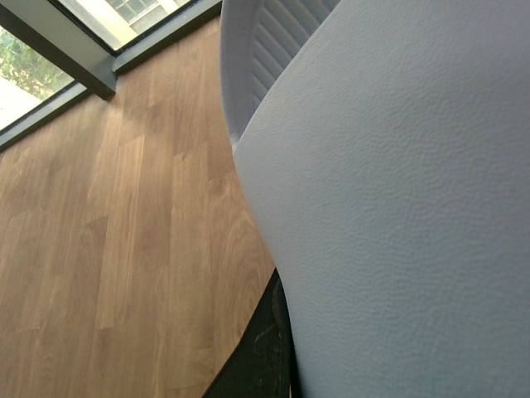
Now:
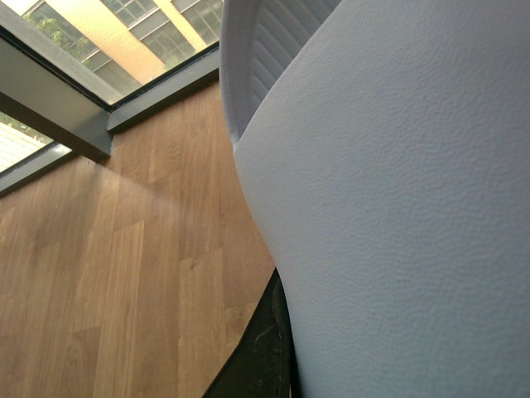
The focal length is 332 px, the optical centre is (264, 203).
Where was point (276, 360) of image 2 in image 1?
on the gripper
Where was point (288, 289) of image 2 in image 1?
on the gripper
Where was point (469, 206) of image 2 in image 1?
moved
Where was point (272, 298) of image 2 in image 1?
on the gripper
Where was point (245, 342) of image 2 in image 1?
on the gripper
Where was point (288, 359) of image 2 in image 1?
on the gripper
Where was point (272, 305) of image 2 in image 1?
on the gripper
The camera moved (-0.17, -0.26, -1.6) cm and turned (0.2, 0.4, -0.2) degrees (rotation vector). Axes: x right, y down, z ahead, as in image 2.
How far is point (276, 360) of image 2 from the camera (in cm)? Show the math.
Same point in image 1: it moves with the camera, so can't triangulate
Depth ~ 6.2 cm
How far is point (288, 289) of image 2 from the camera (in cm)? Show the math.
Same point in image 1: it moves with the camera, so can't triangulate
Depth ~ 7.8 cm
